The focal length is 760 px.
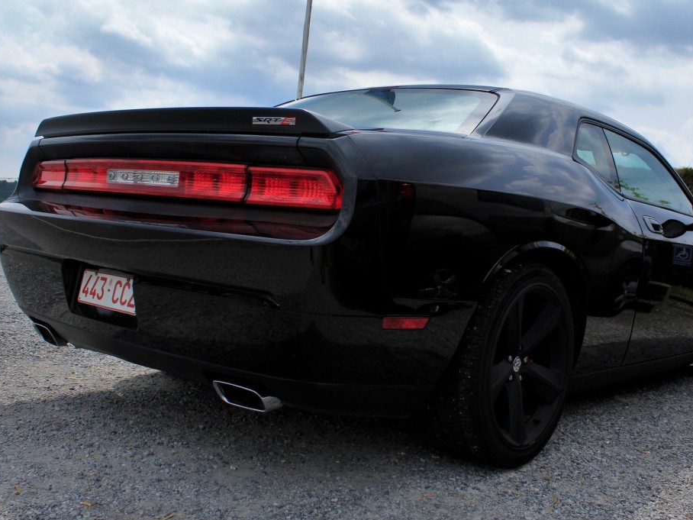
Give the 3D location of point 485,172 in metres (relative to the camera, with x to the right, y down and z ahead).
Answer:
(0.45, -0.28, 2.47)

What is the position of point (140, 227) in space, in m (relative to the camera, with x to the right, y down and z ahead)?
(-0.63, -0.10, 2.37)

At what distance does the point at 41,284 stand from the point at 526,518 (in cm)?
189

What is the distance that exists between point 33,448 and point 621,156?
9.28 ft

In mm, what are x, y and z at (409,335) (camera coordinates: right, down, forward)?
(189, 226, 2288)

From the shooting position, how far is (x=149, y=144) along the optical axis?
2.51 meters

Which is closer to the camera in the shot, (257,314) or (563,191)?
(257,314)

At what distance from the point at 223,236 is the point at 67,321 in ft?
3.02

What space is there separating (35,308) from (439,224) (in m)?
1.63

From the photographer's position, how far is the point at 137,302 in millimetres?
2451

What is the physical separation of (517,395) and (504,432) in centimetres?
15

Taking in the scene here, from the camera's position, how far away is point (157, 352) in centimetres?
245

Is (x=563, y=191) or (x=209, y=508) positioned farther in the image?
(x=563, y=191)

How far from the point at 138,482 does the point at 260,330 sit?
0.64 m

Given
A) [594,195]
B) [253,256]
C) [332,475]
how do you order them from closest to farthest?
[253,256] → [332,475] → [594,195]

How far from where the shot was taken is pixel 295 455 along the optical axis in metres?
2.69

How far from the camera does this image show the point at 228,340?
7.40 feet

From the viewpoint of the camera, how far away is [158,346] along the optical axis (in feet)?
8.01

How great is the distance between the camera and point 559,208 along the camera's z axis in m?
2.76

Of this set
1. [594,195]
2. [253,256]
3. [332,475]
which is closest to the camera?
[253,256]

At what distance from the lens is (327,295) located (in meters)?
2.10

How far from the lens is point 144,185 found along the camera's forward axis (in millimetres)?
2503

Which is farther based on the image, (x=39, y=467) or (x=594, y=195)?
(x=594, y=195)
